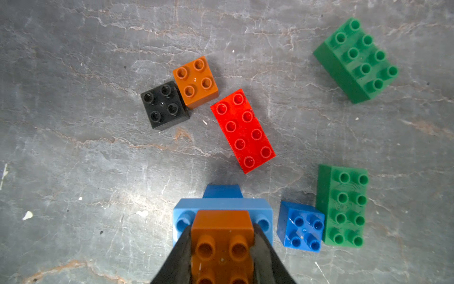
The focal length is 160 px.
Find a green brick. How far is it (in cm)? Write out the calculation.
Location: (357, 64)
Endpoints: (333, 34), (380, 91)
Span in the image = sqrt((380 - 333)^2 + (91 - 34)^2) = 74 px
True span ≈ 6.1 cm
Distance = focal length * true span / span in the image = 160 * 6.1 / 74 = 13.2 cm
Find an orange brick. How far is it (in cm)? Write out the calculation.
Location: (194, 79)
Endpoints: (179, 90), (213, 76)
Span in the image = sqrt((213 - 179)^2 + (90 - 76)^2) = 37 px
True span ≈ 3.1 cm
Distance = focal length * true span / span in the image = 160 * 3.1 / 37 = 13.4 cm
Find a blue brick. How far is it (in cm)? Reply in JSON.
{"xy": [301, 220], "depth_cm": 13.6}
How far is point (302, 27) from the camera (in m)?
0.16
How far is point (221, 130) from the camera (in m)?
0.16
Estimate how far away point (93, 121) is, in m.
0.16
